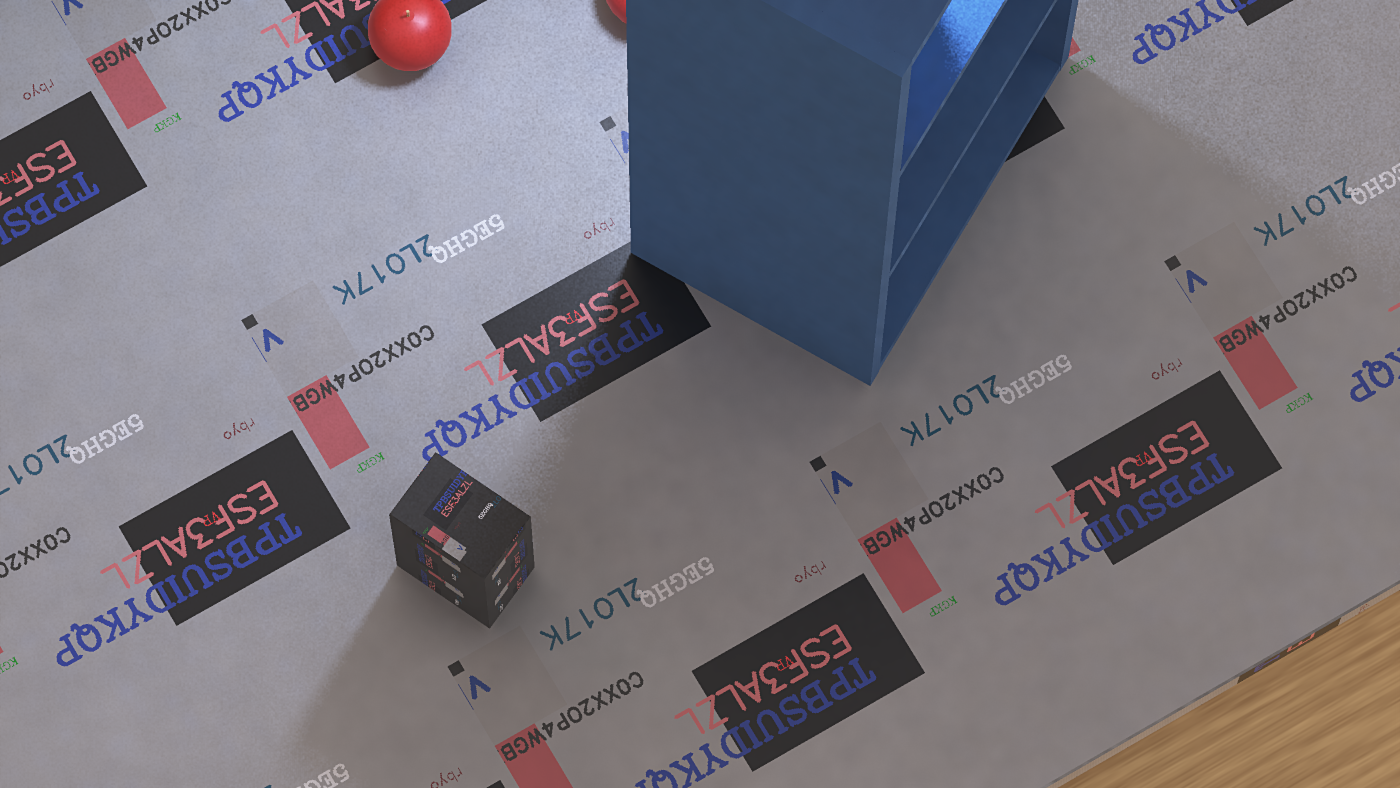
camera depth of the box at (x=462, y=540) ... 4.92 m
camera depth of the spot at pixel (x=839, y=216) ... 4.77 m
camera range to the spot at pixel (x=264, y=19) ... 5.20 m
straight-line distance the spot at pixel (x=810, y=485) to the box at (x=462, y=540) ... 0.32 m
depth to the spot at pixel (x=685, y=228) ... 5.01 m
